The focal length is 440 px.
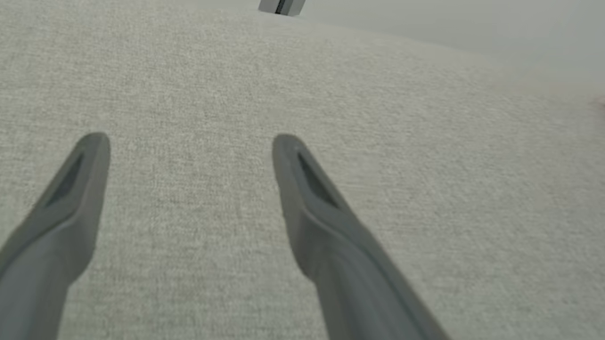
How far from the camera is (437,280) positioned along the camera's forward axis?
17.9 cm

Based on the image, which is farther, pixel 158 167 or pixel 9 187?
pixel 158 167

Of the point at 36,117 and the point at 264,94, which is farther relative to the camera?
the point at 264,94

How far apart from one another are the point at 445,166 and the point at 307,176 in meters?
0.158

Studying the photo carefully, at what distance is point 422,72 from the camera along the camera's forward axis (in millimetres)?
321

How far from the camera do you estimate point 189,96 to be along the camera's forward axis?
205 mm

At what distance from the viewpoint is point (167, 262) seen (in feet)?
0.460

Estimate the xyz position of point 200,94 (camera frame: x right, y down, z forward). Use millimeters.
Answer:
(-50, -37, 209)

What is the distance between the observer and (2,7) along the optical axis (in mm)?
212

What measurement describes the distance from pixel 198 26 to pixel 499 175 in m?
0.190

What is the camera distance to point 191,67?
0.742 ft

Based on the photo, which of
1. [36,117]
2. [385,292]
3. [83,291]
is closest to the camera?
[385,292]

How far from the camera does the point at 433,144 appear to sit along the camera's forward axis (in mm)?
247

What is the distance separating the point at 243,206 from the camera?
0.168 metres

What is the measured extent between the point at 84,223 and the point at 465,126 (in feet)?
0.794

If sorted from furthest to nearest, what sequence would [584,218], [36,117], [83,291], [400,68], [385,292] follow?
[400,68]
[584,218]
[36,117]
[83,291]
[385,292]

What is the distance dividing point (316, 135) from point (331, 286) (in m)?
0.144

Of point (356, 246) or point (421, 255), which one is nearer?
point (356, 246)

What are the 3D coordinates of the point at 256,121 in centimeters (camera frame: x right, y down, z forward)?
(-2.2, -2.3, 20.9)

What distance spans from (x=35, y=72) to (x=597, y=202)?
29.3cm

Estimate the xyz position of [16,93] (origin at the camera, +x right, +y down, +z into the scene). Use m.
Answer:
(-0.122, -0.032, 0.166)

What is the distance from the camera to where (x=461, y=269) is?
0.617ft
